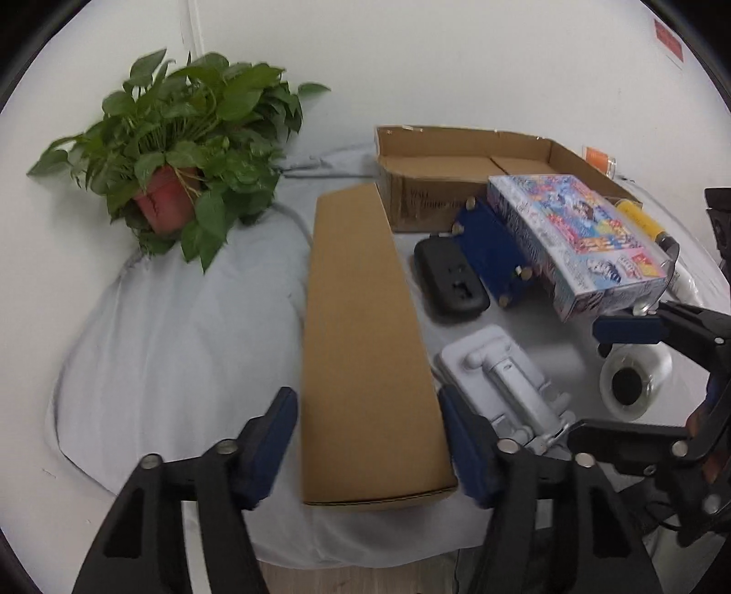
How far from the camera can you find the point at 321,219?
0.240m

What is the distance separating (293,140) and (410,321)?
0.691m

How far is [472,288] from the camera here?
0.240 meters

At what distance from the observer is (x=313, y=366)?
14.2 centimetres

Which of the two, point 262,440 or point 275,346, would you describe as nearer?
point 262,440

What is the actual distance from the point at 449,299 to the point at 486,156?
49.0cm

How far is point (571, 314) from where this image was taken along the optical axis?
0.560 ft

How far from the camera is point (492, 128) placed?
1.939 feet

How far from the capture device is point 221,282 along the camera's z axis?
28.5cm

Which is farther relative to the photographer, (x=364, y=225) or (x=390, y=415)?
(x=364, y=225)

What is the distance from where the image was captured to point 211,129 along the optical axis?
1.028 feet

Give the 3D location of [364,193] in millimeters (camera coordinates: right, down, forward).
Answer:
(-1, -116, 254)

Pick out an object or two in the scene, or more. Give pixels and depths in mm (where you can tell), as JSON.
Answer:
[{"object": "open shallow cardboard carton", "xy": [457, 178], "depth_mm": 280}, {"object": "yellow bottle", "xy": [640, 220]}, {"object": "potted plant", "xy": [183, 156], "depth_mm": 267}, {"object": "long brown cardboard box", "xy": [366, 338], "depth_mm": 145}]

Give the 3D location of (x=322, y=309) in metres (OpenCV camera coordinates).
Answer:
(-0.025, -0.003, 0.167)

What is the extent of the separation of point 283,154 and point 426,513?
0.780 m

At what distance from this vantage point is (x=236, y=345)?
234 millimetres

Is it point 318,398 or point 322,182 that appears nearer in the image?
point 318,398

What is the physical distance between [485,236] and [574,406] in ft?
0.633
